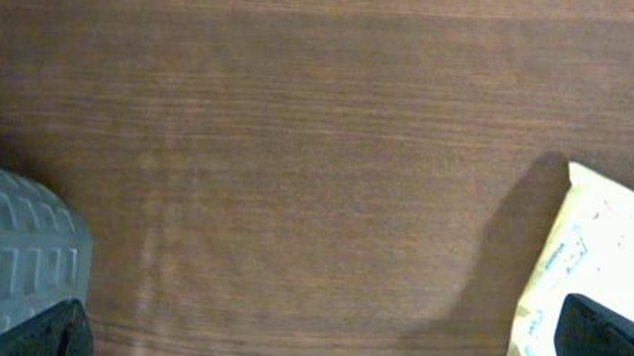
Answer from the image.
<question>Tell me the distance from the camera to the surface at <371, 35>. Roughly is fine. Reply in plain English.</question>
<answer>The depth of the surface at <371, 35> is 38 cm.</answer>
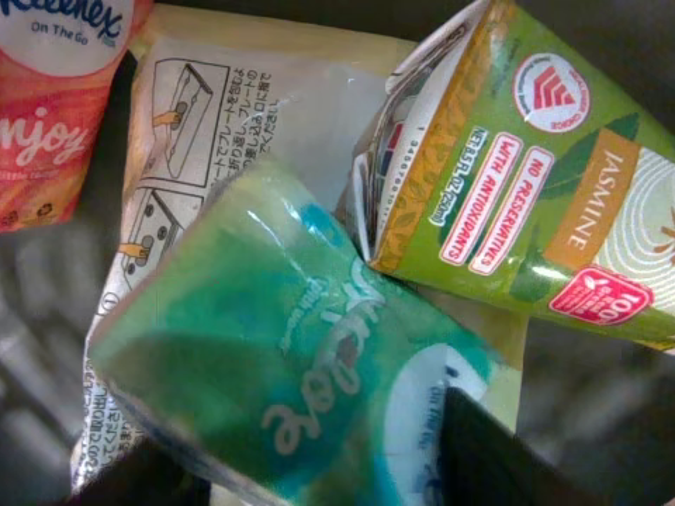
<question>Tell me the distance from the camera to the surface at <187, 312>. Roughly is fine. Reply in plain English.</question>
<answer>The depth of the surface at <187, 312> is 6 cm.</answer>
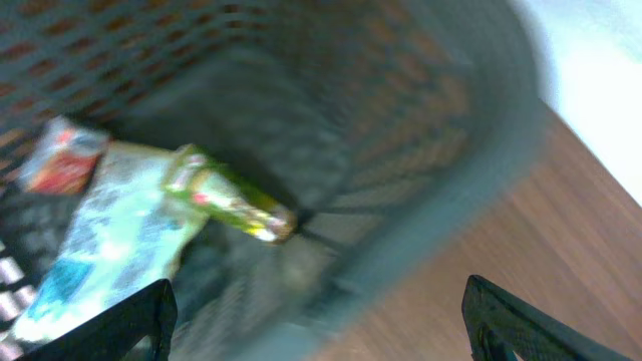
<question>Tell me the distance from the camera to the surface at <337, 89>. Roughly is fine. Reply in plain English.</question>
<answer>The depth of the surface at <337, 89> is 33 cm.</answer>
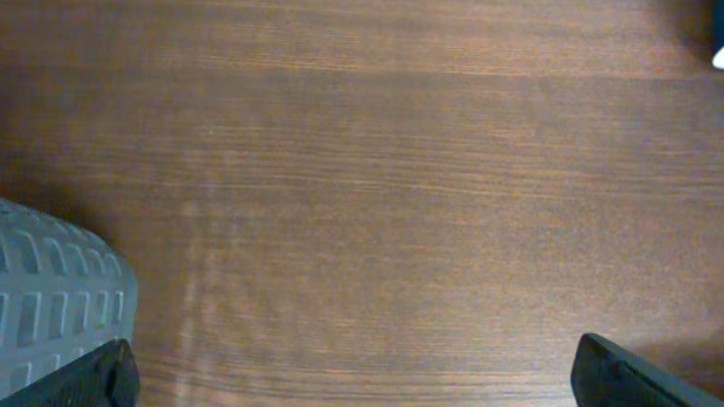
<question>Tell me the distance from the camera to the surface at <717, 259>. Roughly is fine. Reply in plain English.</question>
<answer>The depth of the surface at <717, 259> is 35 cm.</answer>
